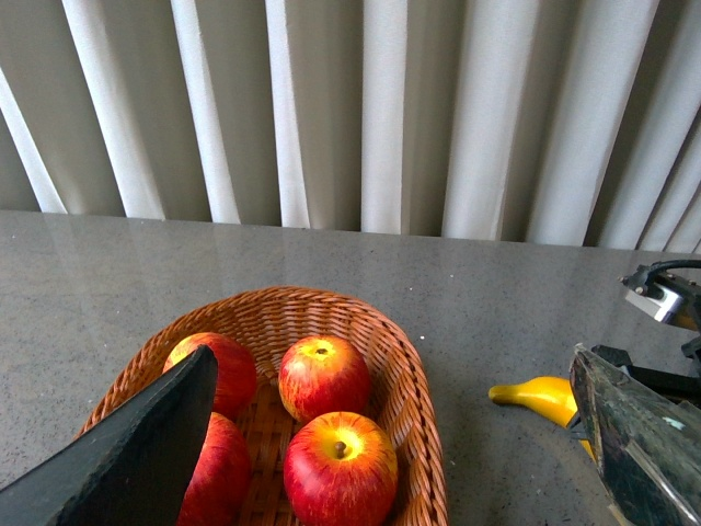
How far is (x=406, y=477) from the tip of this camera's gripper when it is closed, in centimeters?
21.1

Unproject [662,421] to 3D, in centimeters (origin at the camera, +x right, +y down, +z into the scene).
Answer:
(5.2, 2.5, 7.2)

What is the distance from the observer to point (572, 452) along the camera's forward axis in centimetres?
35.8

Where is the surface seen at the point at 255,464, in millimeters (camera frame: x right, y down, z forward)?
(-71, 147, 328)

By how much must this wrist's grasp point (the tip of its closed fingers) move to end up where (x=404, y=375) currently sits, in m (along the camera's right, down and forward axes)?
(0.033, 0.059, 0.232)

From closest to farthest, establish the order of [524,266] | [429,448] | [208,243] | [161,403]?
[161,403]
[429,448]
[524,266]
[208,243]

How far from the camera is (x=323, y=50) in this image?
55.5cm

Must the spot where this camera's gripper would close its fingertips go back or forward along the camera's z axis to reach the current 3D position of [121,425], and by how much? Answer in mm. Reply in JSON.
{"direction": "back", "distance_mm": 30}

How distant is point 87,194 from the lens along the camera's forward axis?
0.73m

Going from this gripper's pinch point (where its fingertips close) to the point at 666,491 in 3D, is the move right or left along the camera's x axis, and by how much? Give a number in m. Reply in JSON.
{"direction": "right", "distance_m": 0.043}

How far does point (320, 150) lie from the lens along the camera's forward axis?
0.62 meters

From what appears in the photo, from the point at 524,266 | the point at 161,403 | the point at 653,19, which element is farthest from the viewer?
the point at 524,266

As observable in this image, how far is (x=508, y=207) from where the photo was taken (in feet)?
2.12

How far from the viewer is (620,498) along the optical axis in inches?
3.21

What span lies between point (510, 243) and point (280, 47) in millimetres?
423

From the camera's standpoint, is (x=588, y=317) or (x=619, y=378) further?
(x=588, y=317)

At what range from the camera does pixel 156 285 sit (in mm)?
567

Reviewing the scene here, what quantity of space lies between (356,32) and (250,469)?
1.733 feet

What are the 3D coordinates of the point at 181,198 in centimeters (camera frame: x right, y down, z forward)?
(-28.2, -11.8, 73.1)

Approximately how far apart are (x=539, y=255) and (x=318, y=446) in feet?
1.59

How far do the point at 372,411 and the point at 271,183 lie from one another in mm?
448

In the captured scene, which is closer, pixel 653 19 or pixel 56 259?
pixel 653 19

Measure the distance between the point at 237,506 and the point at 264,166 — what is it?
20.35 inches

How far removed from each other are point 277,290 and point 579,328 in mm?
341

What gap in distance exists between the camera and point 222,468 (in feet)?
0.84

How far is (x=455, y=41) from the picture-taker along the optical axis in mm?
558

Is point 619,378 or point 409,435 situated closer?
point 619,378
